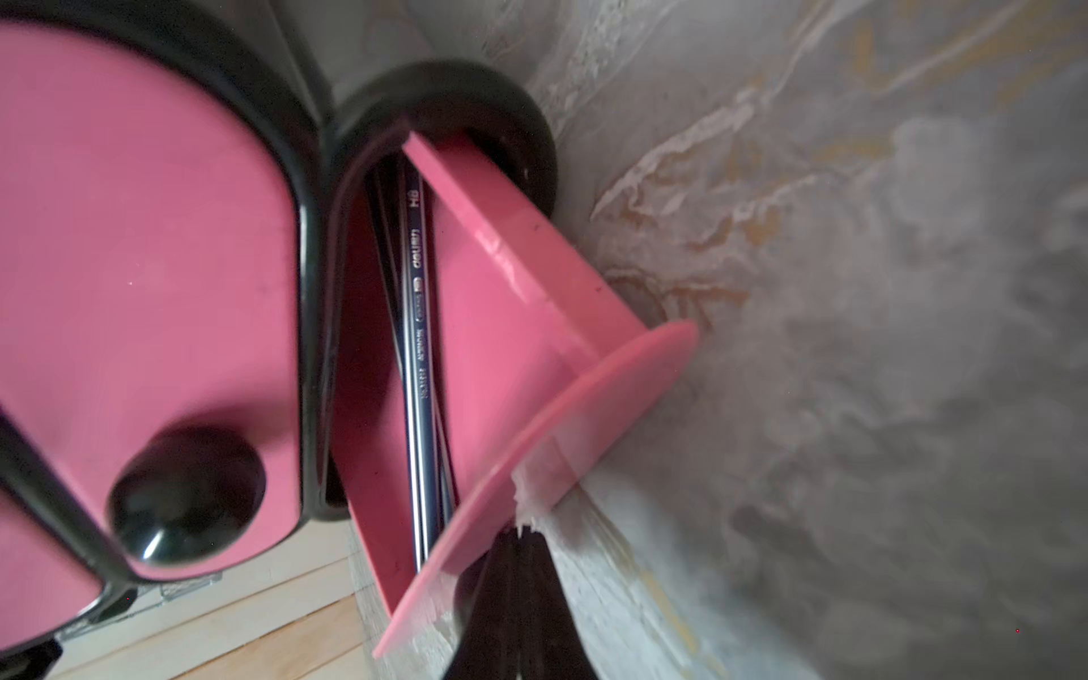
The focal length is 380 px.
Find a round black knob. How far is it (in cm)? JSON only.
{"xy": [187, 494], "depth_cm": 9.1}
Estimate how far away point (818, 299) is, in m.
0.064
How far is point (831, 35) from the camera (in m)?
0.059
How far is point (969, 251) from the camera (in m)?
0.050
